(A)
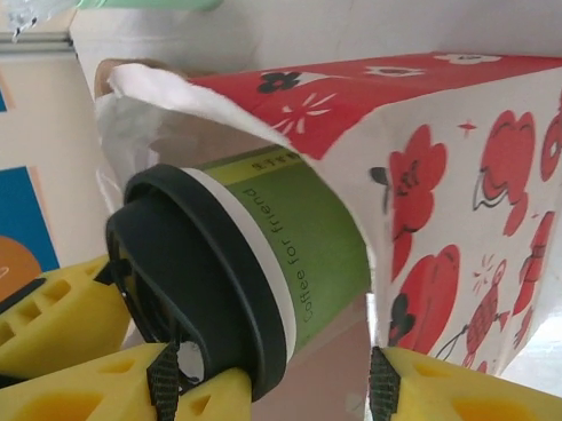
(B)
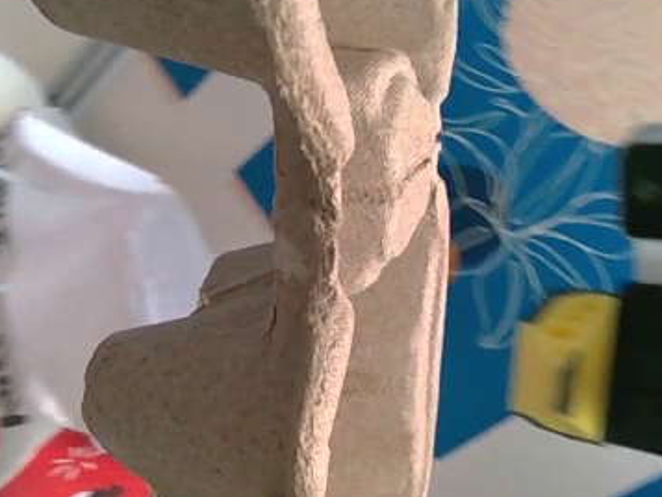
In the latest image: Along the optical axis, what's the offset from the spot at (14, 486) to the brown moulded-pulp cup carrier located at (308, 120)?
-8.9 inches
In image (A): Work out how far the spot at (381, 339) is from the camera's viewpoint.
5.6 inches
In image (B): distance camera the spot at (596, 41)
28.5 inches
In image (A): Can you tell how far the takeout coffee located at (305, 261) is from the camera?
5.3 inches
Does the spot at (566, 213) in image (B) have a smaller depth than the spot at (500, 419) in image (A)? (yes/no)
no
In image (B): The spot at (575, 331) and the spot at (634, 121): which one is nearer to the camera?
the spot at (575, 331)
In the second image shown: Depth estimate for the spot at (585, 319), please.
10.9 inches
